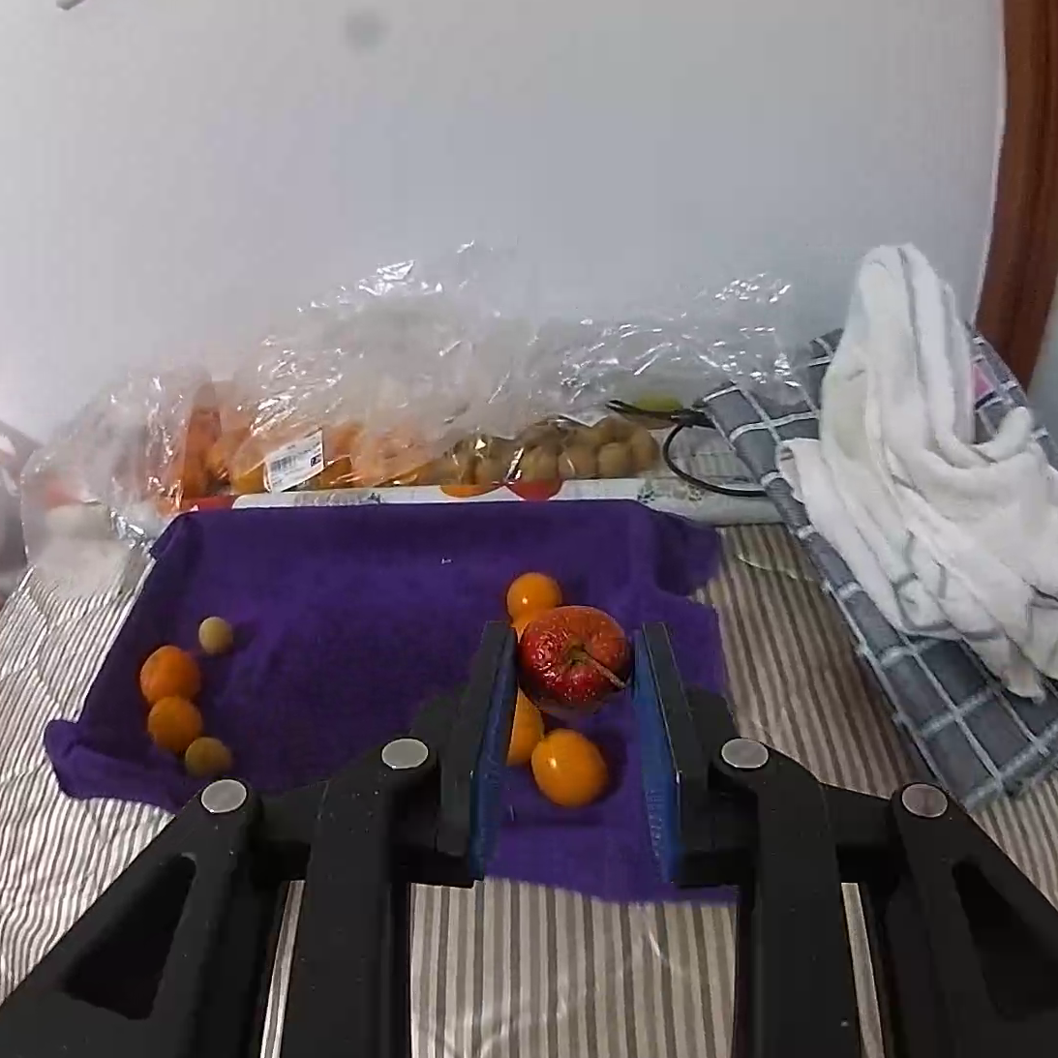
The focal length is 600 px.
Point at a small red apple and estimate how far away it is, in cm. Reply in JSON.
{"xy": [575, 652], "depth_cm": 11.0}
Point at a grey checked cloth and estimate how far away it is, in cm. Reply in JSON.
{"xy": [984, 740], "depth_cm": 22.1}
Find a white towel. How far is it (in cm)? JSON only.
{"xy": [968, 539], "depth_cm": 25.2}
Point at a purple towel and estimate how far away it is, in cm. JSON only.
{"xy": [360, 614], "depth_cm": 34.1}
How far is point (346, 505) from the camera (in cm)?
37.2
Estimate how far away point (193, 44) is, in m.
0.299
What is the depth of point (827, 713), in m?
0.276
